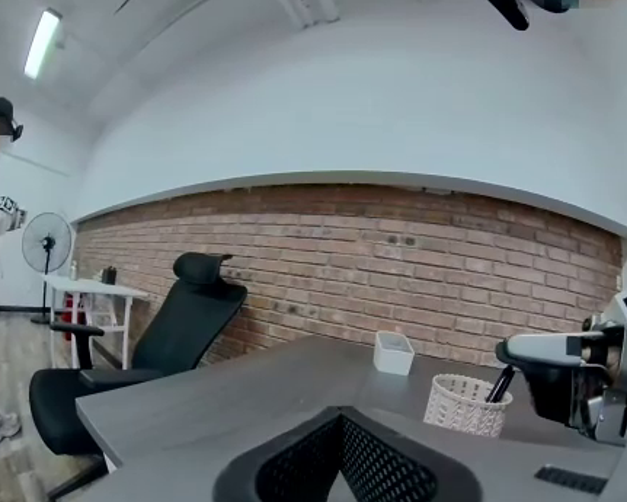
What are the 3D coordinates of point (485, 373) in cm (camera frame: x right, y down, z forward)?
(57.8, 39.2, 53.0)

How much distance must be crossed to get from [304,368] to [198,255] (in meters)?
0.821

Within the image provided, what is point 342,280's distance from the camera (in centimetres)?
93.0

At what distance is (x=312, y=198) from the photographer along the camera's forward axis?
1.078 meters

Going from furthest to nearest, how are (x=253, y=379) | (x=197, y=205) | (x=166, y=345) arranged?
(x=197, y=205) > (x=166, y=345) > (x=253, y=379)

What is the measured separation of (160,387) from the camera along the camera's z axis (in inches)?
10.41

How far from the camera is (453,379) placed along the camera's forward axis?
20.4cm

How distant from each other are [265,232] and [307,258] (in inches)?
11.08

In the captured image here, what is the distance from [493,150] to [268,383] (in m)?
1.087

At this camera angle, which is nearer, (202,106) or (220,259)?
(220,259)

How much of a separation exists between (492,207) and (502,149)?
0.245m

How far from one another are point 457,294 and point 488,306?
137 mm

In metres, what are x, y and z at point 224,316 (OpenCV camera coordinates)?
(-0.378, 0.264, 0.870)

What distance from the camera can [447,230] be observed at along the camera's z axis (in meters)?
0.819

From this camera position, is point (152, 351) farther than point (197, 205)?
No

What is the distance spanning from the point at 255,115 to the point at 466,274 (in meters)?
1.347

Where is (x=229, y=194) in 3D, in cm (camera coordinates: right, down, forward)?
(-50.1, -34.6, 129.9)

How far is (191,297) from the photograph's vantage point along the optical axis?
1017 mm

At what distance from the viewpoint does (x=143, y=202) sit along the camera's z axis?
161.6cm

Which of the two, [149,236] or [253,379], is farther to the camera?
[149,236]

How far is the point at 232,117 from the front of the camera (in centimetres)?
128.0

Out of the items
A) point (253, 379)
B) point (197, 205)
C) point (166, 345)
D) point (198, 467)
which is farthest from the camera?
point (197, 205)

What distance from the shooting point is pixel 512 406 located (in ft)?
0.933
